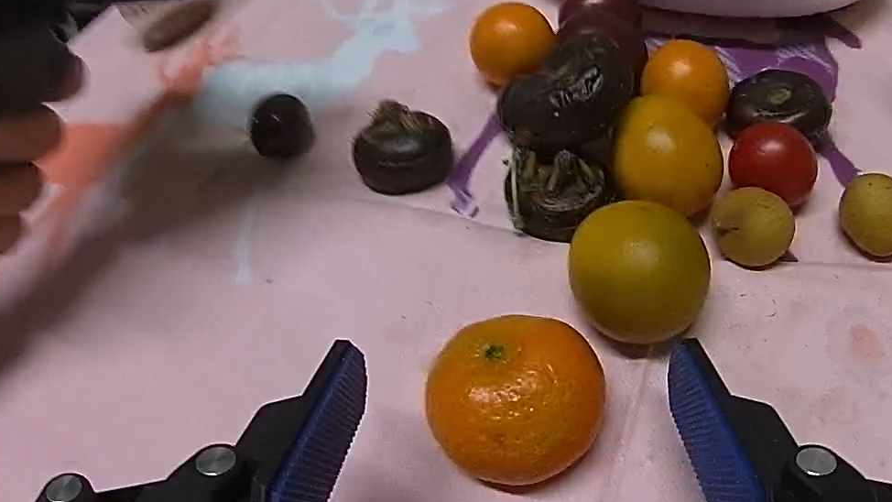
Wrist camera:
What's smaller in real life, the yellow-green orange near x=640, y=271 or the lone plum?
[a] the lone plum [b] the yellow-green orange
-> a
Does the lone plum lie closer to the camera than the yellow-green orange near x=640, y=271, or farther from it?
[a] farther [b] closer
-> a
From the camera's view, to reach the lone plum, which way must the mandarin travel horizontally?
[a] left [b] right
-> a
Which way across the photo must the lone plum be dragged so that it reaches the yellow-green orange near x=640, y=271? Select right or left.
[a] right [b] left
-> a
